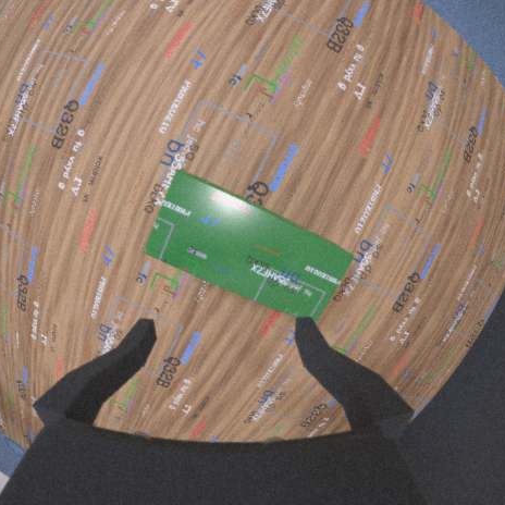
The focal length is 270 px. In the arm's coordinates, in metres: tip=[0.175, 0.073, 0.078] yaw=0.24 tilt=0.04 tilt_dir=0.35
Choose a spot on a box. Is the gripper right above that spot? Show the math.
Box: at (245, 248)
Where the gripper would land: (225, 275)
Offset right in the image ≈ 0.014 m
Offset up in the image ≈ 0.033 m
Image right, in the arm's axes = (cos(yaw), sin(yaw)) = (cos(0.24), sin(0.24)) = (0.971, 0.238)
Image up, in the arm's axes = (-sin(yaw), cos(yaw)) = (-0.238, 0.971)
Move = offset right × image right + offset up × image up = 0.014 × (0.971, 0.238) + 0.033 × (-0.238, 0.971) = (0.006, 0.035) m
Target = tip + move = (0.175, 0.073) + (0.006, 0.035) = (0.181, 0.108) m
Length of the move = √(0.006² + 0.035²) = 0.036 m
Lined up (within 0.02 m)? 0.036 ≥ 0.02, so no
